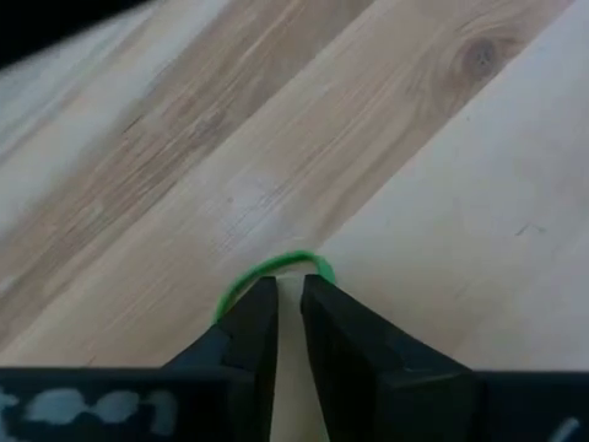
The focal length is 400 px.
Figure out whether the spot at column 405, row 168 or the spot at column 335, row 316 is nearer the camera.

the spot at column 335, row 316

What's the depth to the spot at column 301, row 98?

12.3 cm

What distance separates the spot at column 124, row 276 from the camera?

11.5 cm

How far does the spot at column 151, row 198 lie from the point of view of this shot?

11.9 cm

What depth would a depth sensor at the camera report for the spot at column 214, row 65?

12.6 cm

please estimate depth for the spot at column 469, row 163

11.7 cm

